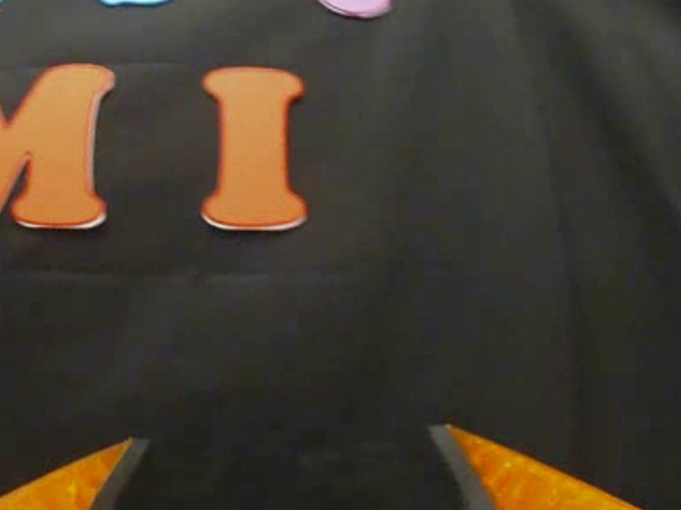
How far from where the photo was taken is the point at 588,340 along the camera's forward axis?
40.28 inches

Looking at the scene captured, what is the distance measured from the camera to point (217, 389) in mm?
899

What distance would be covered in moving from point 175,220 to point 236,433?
419mm

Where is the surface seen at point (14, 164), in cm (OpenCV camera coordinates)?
(-55.6, -17.2, 86.5)

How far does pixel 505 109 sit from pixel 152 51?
69.6 centimetres

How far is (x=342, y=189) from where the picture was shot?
1.015 meters

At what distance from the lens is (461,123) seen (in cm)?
107.9

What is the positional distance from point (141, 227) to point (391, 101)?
53.5 centimetres

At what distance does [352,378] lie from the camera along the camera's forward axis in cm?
95.6

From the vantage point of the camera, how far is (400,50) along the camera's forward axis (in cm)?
108.5

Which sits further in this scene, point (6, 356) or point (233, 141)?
point (233, 141)

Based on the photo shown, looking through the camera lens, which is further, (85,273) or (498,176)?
(498,176)

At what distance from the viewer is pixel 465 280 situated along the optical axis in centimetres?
102.1

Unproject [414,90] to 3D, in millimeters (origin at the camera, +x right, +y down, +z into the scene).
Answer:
(149, -366, 1080)

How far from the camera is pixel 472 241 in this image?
3.399ft

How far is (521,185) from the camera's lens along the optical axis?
106.0 cm

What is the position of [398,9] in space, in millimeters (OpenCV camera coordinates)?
(132, -587, 1108)

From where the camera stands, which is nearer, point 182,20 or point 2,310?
point 2,310

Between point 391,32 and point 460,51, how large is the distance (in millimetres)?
151

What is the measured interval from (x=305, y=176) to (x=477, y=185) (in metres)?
0.325

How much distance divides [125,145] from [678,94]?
0.971 m
